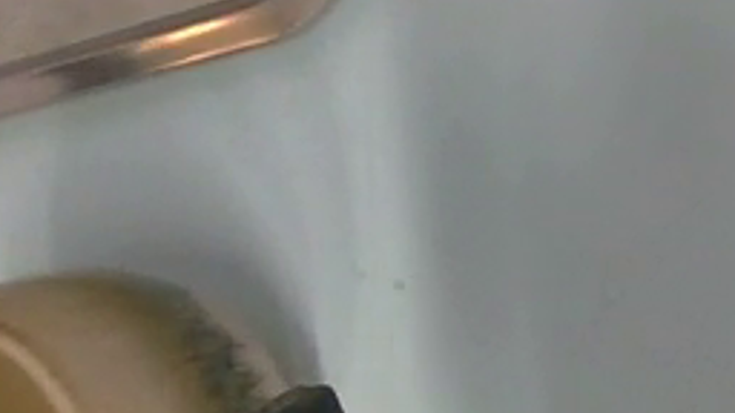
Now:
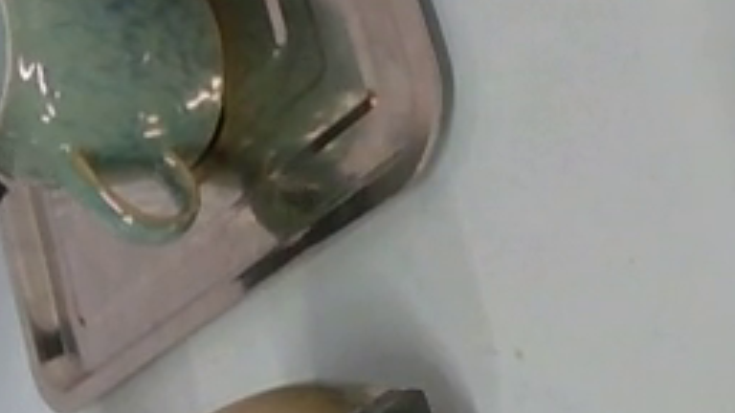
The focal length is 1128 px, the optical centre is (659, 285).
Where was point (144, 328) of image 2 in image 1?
out of view
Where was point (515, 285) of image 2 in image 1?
[412, 197]
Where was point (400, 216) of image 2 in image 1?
[246, 73]
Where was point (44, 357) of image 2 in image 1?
out of view
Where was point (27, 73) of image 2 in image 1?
out of view
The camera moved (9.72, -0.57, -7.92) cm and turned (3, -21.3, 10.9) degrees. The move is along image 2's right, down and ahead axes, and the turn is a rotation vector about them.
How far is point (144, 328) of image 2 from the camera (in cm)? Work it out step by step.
Same point in image 1: out of view, so can't triangulate
Estimated depth ~ 54.6 cm
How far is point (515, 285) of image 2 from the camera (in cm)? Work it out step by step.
Same point in image 1: (412, 197)
Lens distortion: small
Without the rotation = (412, 197) rotated by (-3, 21.3, -10.9) degrees = (828, 265)
Disparity in x = 828 - 515 = 313 px
Pixels from centre = 828 - 659 = 169 px
Depth = (focal length * move right - pixels from centre * move ahead) / disparity = (1128 * 9.72 - 169 * (-7.92)) / 313 = (10964.16 - (-1338.48)) / 313 = 12302.64 / 313 = 39.3 cm
